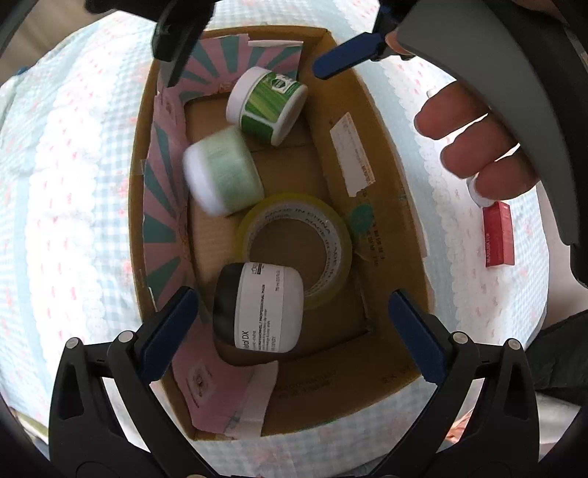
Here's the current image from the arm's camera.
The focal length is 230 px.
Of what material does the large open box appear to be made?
Brown cardboard

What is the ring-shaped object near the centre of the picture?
A roll of tape

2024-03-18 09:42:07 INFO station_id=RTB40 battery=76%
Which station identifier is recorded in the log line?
RTB40

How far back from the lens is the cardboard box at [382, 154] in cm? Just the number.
14.1

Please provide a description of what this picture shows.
A gripper with blue fingertips is held above an open cardboard box containing several jars and a roll of tape, which rests on a pale patterned cloth with a small red box to the right.

